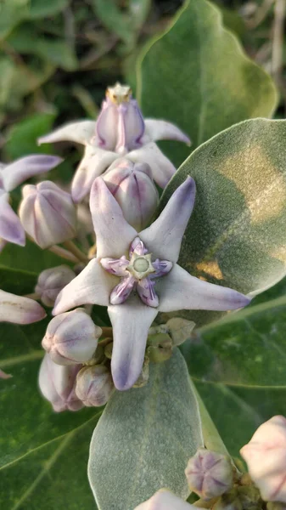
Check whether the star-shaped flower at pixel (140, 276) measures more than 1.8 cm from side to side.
yes
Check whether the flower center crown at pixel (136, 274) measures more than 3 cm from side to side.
no
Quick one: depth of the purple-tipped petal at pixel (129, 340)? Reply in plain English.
Maybe 17.4 cm.
